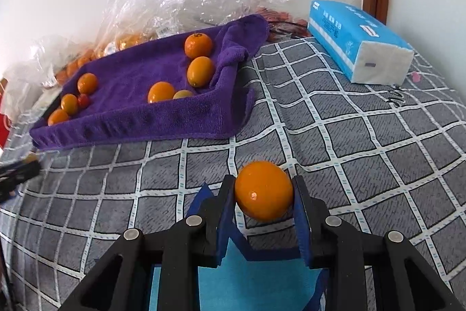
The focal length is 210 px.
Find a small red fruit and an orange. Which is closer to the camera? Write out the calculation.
Small red fruit: pixel (84, 101), depth ≈ 23.4 cm
Orange: pixel (264, 190), depth ≈ 10.0 cm
Compare the depths: 10.0 < 23.4
Closer: orange
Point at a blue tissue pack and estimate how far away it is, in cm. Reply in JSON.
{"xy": [368, 52], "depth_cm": 18.7}
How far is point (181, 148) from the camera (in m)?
0.172
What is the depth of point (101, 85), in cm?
28.3
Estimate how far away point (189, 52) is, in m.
0.284
